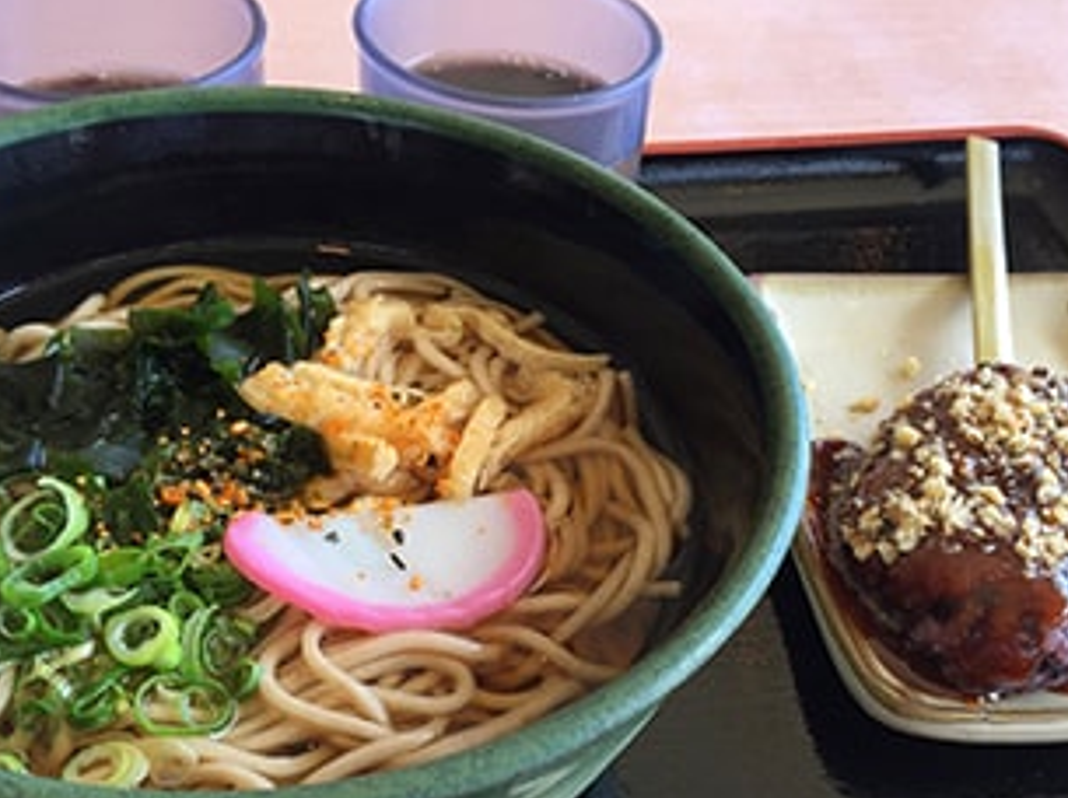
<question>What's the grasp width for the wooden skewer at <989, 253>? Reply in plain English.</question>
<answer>About 8 mm across.</answer>
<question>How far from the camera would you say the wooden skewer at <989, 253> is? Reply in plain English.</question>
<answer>Around 528 mm.</answer>
